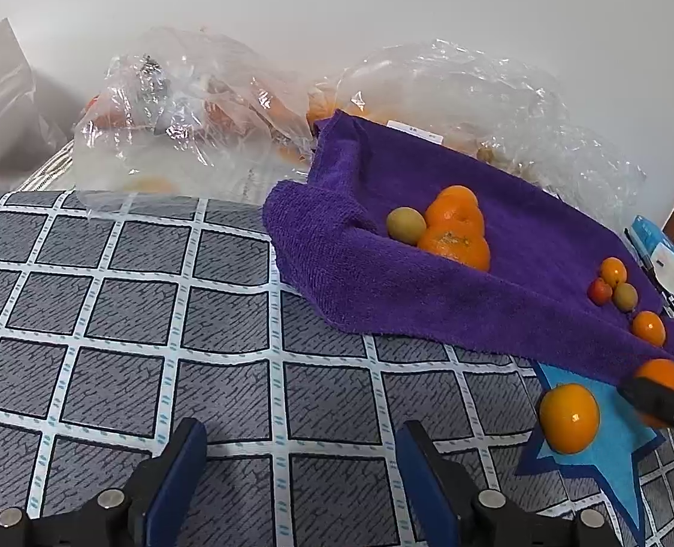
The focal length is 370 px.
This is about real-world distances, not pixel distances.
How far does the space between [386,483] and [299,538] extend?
38 millimetres

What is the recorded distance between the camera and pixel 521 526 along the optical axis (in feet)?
0.188

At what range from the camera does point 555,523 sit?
59 mm

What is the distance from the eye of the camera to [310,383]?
138 mm

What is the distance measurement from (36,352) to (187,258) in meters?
0.085

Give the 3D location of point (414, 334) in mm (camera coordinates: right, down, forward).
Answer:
(37, 28, 169)

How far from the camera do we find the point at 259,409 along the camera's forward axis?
123 millimetres

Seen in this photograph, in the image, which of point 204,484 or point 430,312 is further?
point 430,312

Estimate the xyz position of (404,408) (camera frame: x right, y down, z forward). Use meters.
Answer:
(0.029, 0.055, 0.143)

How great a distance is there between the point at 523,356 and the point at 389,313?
0.086 meters

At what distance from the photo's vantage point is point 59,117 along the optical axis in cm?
38.0

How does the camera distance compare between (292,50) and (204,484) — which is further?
(292,50)

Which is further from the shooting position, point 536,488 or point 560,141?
point 560,141

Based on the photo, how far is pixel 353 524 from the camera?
3.90 inches

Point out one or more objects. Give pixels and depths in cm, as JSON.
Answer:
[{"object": "towel", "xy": [517, 252], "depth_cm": 27.4}, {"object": "checked grey cloth", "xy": [116, 336], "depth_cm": 12.9}, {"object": "mat", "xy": [601, 455], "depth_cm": 14.8}]

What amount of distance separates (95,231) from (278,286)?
0.338 feet

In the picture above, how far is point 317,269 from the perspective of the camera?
5.88 inches

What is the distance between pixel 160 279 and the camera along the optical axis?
6.17 inches
